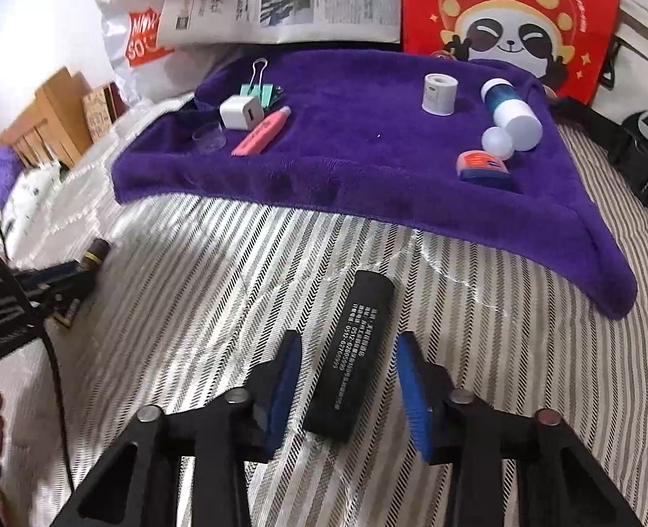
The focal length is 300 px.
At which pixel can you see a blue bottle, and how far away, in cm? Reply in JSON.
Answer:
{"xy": [509, 109], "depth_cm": 17.4}

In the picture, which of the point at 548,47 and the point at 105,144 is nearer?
the point at 548,47

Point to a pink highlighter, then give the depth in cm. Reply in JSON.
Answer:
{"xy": [260, 133], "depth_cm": 21.7}

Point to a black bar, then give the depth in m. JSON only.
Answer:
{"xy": [355, 350], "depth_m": 0.124}

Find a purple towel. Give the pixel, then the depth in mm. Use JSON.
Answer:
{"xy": [368, 175], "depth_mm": 144}

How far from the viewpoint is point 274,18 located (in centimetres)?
24.8

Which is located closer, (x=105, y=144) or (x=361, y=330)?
(x=361, y=330)

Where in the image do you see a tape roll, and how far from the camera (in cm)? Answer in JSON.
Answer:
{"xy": [439, 94], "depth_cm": 21.0}

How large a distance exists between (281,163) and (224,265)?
6.7 cm

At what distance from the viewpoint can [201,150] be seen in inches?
9.33

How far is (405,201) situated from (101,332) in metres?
0.205

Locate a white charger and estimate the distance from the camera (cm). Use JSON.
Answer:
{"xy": [241, 114], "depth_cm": 22.6}

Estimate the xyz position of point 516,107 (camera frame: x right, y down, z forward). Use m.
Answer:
(0.143, -0.120, 0.172)

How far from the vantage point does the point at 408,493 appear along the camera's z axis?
9.4cm

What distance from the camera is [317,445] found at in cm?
11.2

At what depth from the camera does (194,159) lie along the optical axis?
0.583ft

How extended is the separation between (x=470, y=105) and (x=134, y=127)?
41.7 cm

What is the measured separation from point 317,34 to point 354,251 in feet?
0.845

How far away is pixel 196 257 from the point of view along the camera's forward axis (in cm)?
17.8

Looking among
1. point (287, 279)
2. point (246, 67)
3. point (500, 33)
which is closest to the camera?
point (287, 279)

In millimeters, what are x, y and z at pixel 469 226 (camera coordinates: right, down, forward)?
(76, -20, 146)

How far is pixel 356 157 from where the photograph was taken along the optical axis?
202mm

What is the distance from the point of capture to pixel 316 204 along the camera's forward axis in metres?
0.176
